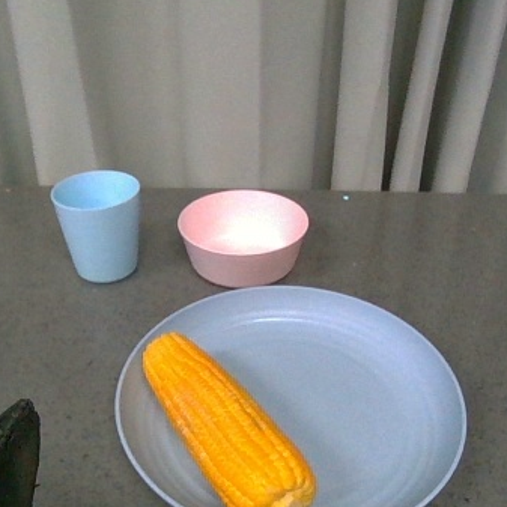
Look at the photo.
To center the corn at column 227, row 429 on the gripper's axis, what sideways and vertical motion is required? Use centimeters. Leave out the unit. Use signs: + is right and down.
[-1.3, 17.5]

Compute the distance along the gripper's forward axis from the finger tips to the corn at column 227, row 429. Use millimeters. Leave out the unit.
177

